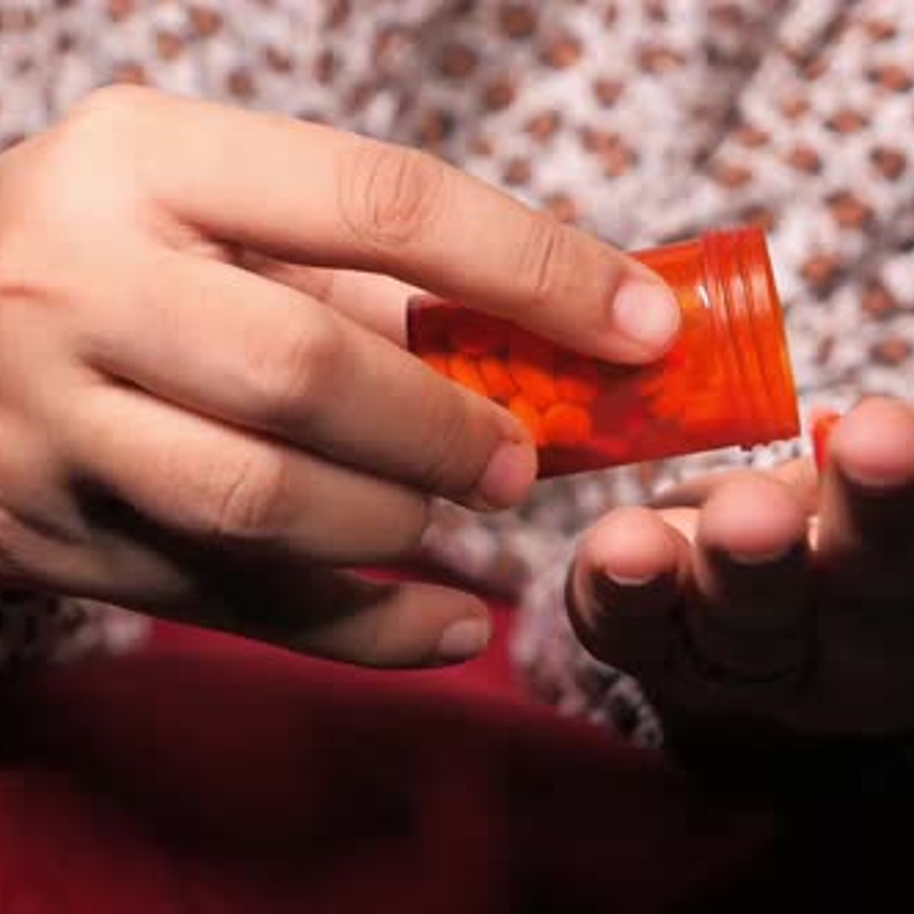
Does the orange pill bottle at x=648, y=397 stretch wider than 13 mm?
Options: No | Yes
Yes
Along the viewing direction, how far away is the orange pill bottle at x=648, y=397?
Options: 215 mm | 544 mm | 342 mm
342 mm
